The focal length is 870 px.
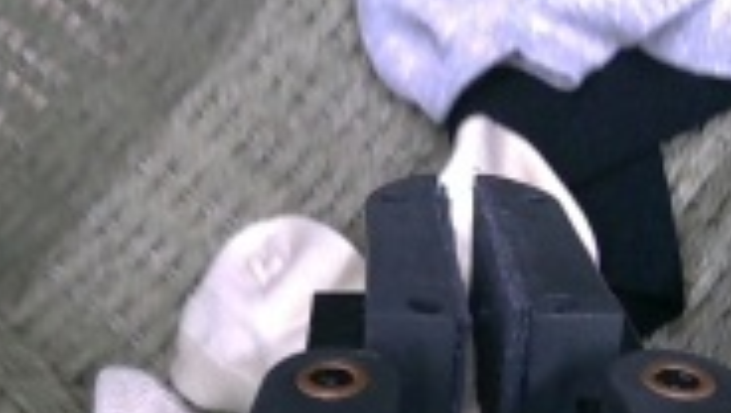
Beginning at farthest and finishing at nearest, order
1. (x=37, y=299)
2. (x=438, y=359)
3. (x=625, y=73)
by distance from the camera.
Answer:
(x=37, y=299) → (x=625, y=73) → (x=438, y=359)

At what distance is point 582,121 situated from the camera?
282 mm

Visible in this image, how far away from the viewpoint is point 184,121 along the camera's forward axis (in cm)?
31.7

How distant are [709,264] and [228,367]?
0.162m

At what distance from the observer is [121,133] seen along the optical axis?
318mm

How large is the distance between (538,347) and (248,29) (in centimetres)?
25.7

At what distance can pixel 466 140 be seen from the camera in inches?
9.84

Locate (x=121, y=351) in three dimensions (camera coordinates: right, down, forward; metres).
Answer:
(-0.085, 0.051, 0.303)

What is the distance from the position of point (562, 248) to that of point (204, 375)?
19.9 cm

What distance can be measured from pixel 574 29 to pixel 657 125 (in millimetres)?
42

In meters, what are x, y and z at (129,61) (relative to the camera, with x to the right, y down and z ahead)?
(-0.086, -0.053, 0.323)

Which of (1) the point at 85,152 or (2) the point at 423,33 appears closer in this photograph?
(2) the point at 423,33

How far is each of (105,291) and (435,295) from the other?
24.1cm

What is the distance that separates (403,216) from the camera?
0.112 meters

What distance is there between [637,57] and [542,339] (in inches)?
8.96

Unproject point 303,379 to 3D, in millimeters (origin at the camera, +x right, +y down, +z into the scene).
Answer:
(-5, 16, 77)

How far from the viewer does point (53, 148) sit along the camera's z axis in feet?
1.051

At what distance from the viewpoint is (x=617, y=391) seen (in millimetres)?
75

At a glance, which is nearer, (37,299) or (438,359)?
(438,359)

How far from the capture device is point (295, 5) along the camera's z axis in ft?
1.053

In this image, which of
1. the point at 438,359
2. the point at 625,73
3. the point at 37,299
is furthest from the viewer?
the point at 37,299

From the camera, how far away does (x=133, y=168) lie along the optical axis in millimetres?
316
